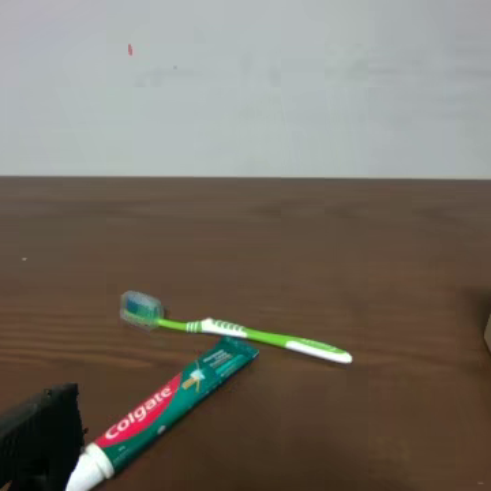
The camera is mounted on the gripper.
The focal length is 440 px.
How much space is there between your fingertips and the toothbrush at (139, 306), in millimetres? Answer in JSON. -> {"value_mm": 285}
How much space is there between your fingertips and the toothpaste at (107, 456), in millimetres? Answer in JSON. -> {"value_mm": 198}
